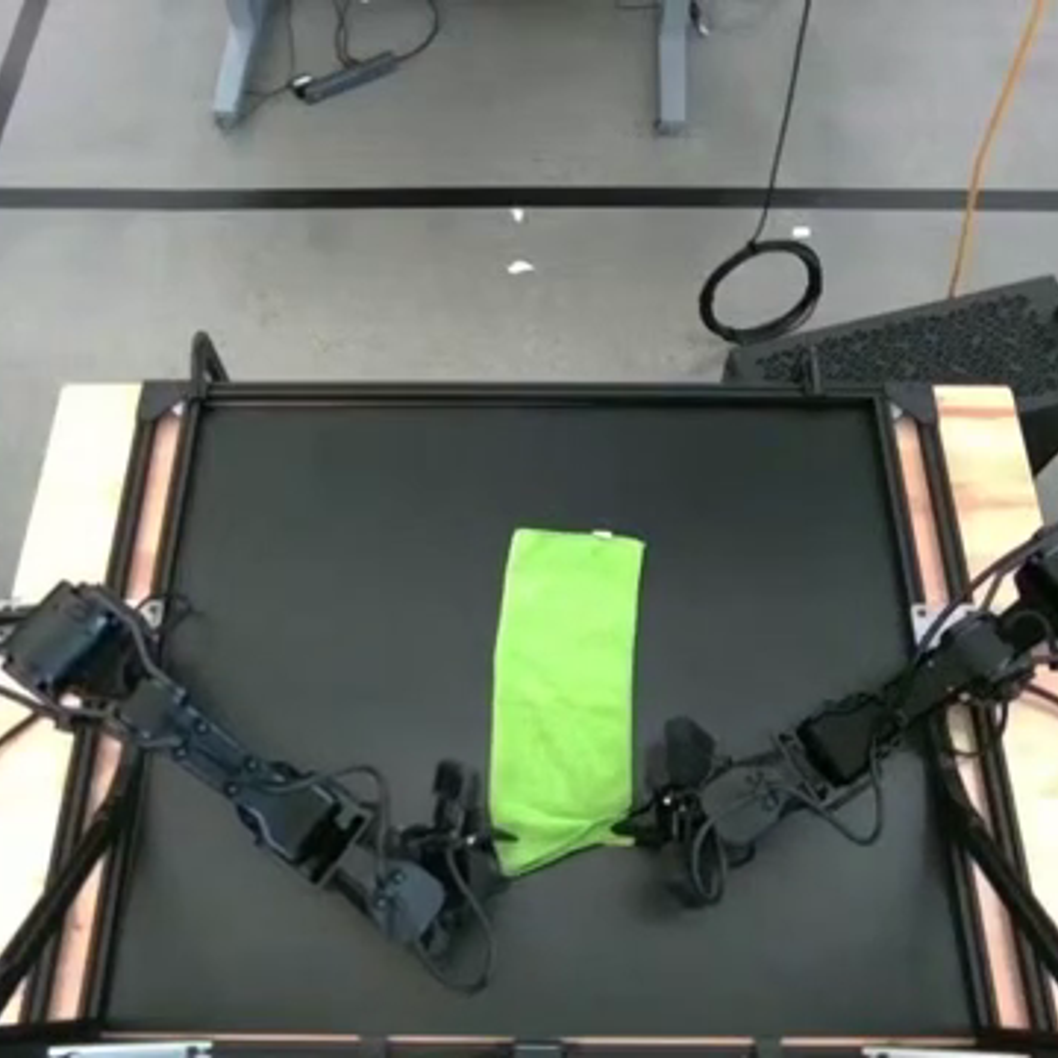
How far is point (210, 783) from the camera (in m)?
0.716
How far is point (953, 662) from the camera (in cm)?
69.7
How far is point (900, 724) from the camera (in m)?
0.753
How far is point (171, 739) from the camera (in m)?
0.685
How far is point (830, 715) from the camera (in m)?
0.807
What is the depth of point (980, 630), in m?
0.681
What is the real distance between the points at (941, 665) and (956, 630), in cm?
3.3
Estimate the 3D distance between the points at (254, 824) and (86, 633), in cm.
20.7
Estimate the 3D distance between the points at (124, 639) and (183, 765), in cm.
26.0
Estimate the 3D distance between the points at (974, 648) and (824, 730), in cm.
17.3
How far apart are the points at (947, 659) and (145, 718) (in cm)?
59.0
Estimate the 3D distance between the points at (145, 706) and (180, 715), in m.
0.027
